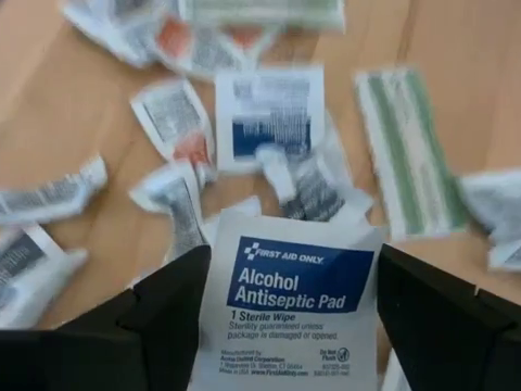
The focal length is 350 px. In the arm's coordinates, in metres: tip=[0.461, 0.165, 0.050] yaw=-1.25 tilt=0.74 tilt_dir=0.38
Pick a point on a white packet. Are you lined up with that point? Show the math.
White packet: pixel (12, 277)
Where the gripper would land if lowered straight down: (289, 255)
Offset right in the image ≈ -0.116 m
Offset up in the image ≈ -0.001 m
Image right, in the arm's axes = (cos(yaw), sin(yaw)) = (cos(-1.25), sin(-1.25)) = (0.315, -0.949)
Image up, in the arm's axes = (-sin(yaw), cos(yaw)) = (0.949, 0.315)
Move = offset right · image right + offset up · image up = -0.116 · (0.315, -0.949) + (-0.001) · (0.949, 0.315) = (-0.037, 0.110) m
New position = tip + move = (0.461, 0.165) + (-0.037, 0.110) = (0.424, 0.275) m
Distance to move = √((-0.037)² + 0.110²) = 0.116 m
Lined up (within 0.02 m)? 0.116 ≥ 0.02, so no
